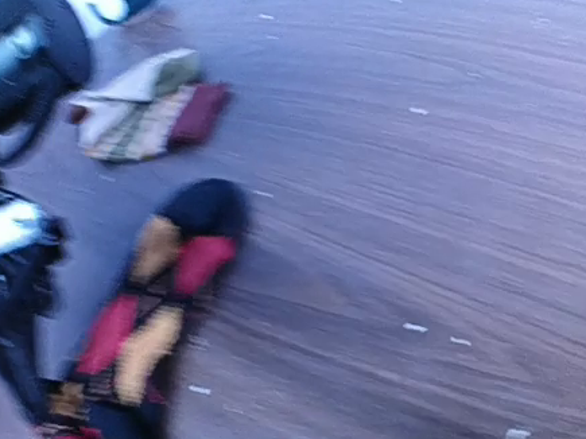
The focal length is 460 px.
[INFO] pixel of the argyle sock: 135,341
[INFO] estimated depth of point 326,70: 35.3 cm.
